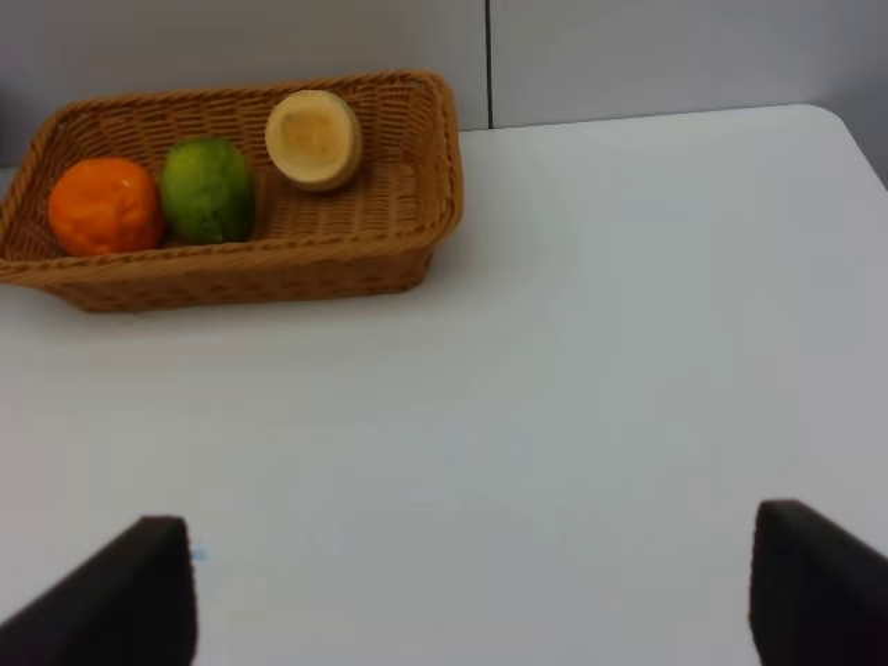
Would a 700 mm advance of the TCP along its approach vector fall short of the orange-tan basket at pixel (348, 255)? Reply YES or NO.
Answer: NO
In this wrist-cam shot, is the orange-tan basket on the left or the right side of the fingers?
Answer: left
